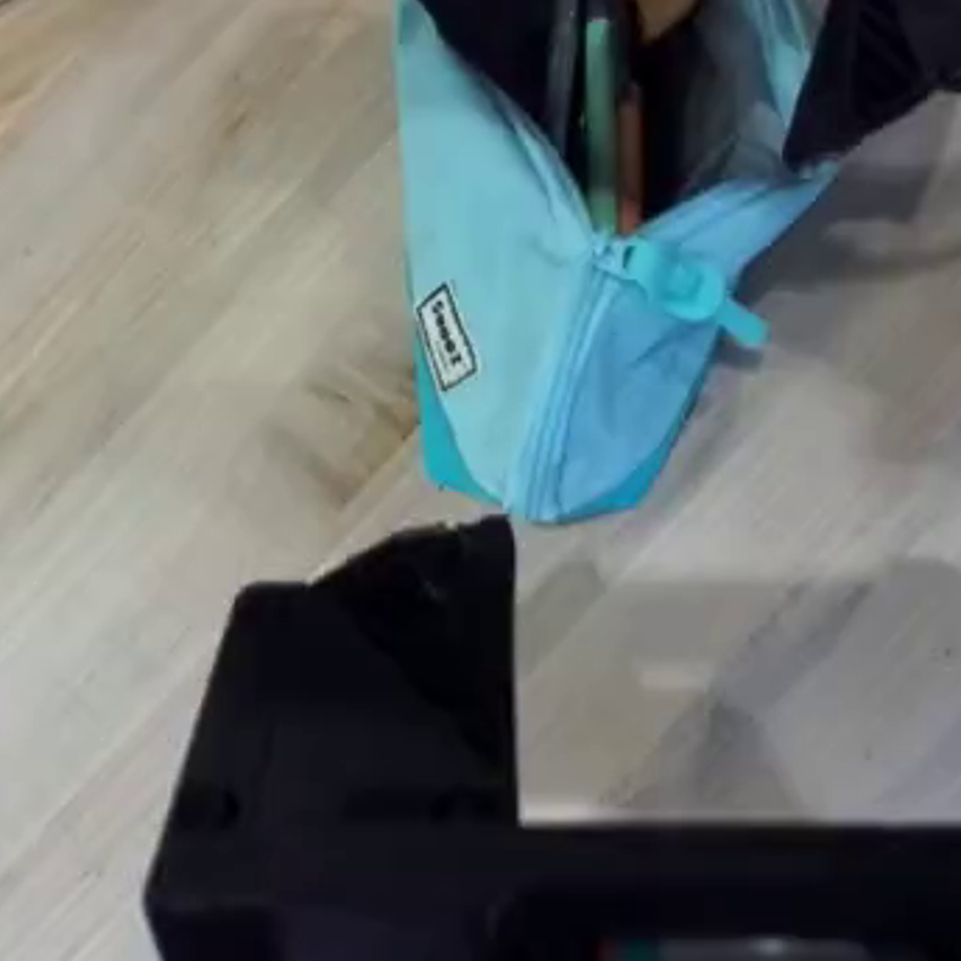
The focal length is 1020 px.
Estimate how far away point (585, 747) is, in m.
0.34
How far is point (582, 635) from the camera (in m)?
0.35
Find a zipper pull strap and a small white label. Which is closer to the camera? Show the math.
Zipper pull strap: at (683, 286), depth: about 28.9 cm
Small white label: at (442, 322), depth: about 33.1 cm
Comparison: 28.9 < 33.1
Answer: zipper pull strap
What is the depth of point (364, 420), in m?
0.38
